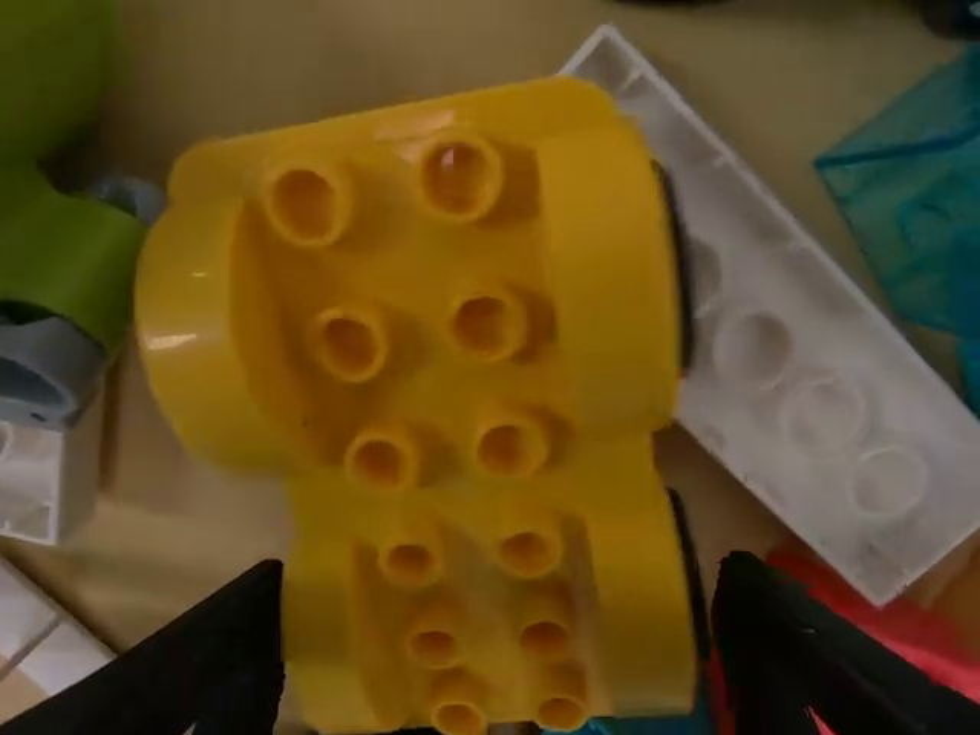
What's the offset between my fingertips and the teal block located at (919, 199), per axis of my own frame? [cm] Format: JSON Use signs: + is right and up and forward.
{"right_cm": 6.1, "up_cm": 5.7, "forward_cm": 1.9}
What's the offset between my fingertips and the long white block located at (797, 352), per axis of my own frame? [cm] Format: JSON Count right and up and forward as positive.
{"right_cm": 4.5, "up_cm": 3.5, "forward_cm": 1.5}
